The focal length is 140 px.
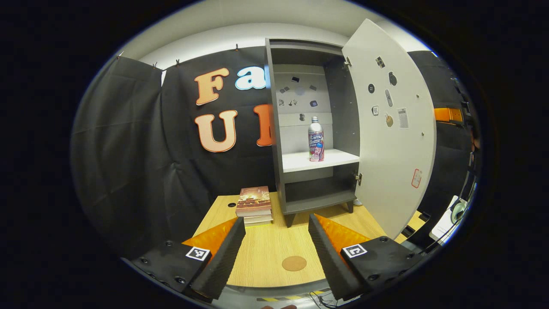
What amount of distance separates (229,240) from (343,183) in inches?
29.09

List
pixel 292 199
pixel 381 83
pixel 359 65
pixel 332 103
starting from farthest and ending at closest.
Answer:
pixel 332 103, pixel 292 199, pixel 359 65, pixel 381 83

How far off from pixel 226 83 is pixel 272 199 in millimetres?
1008

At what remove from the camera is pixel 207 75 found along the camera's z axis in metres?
0.807

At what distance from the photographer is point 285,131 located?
766mm

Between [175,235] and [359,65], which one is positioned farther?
[175,235]

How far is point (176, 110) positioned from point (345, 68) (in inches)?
45.80

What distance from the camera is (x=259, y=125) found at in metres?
0.932

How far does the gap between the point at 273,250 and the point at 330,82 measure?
101.0 centimetres

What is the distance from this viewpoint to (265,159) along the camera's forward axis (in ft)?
3.244

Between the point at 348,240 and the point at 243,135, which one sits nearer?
the point at 348,240

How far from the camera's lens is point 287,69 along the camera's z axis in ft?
2.234

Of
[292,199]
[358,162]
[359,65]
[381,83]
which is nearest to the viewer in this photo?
[381,83]

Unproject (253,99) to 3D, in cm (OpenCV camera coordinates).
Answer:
(-17.0, -45.9, 89.9)

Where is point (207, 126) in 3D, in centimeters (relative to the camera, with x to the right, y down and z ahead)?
(-50.4, -24.7, 89.3)

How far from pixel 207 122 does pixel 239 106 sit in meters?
0.266

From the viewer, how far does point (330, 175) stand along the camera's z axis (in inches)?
33.01

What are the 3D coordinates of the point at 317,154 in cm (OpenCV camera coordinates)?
(16.1, -1.2, 54.7)

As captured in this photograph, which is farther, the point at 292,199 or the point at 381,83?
the point at 292,199

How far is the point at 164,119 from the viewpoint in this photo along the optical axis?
29.87 inches

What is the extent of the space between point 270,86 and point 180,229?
116.7cm

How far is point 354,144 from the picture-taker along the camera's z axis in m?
0.584

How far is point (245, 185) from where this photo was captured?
1026mm
